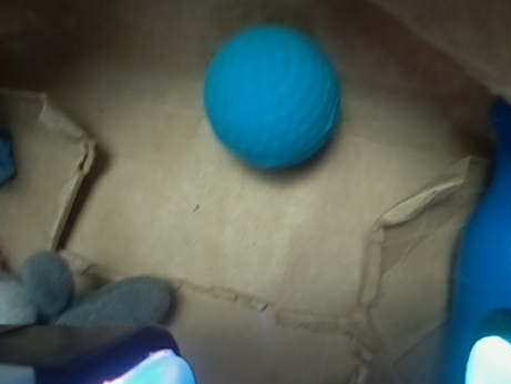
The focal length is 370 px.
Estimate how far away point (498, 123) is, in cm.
11.6
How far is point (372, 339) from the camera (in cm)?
12.6
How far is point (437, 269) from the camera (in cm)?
12.9
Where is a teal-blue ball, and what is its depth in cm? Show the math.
Pixel: (273, 88)
Edge pixels: (222, 46), (322, 146)
Apparent span = √((322 − 222)² + (146 − 46)²) = 141 px
Actual span ≈ 4.0 cm
Distance = focal length × actual span ÷ apparent span = 370 × 4.0 ÷ 141 = 10.5 cm
